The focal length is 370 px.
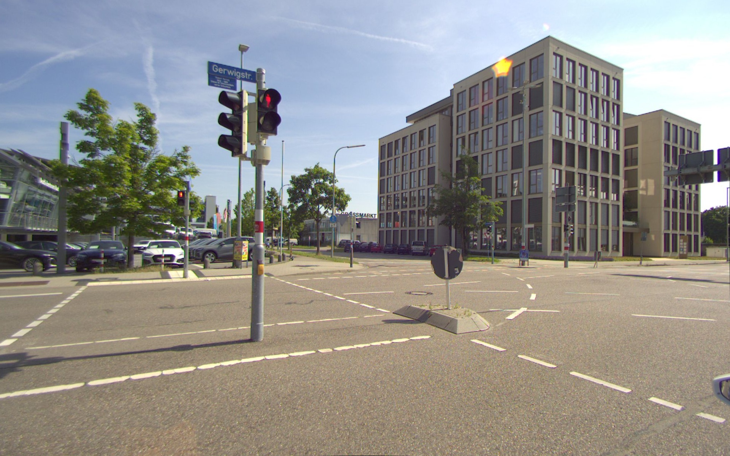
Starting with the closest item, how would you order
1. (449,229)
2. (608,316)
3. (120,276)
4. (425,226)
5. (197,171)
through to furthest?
(608,316), (120,276), (197,171), (449,229), (425,226)

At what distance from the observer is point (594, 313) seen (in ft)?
24.3

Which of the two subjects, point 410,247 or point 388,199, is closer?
point 410,247

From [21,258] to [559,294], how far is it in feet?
69.8

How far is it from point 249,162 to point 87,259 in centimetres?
1529

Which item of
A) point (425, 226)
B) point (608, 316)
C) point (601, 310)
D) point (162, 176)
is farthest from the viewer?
point (425, 226)

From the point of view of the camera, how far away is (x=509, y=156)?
2012 inches

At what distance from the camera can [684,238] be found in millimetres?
66118

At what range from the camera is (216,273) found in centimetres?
1462

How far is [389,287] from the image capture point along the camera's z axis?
36.4 ft

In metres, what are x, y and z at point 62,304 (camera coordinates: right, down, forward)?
(-6.18, 1.44, 7.59)

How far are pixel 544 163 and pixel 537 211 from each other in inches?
224

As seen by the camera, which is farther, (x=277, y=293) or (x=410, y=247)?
(x=410, y=247)

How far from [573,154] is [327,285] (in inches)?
1912

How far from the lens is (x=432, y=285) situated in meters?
11.5

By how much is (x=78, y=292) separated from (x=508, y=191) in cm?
4967

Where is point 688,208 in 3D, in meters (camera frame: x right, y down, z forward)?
(56.64, -3.85, 66.16)

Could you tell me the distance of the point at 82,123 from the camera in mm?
13924

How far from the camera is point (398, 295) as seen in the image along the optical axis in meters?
9.17

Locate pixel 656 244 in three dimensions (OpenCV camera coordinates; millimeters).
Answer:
(46709, 2068, 60532)

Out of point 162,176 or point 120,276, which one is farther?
point 162,176

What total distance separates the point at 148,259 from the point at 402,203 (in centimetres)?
5904

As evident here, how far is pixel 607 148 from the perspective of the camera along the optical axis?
53329mm
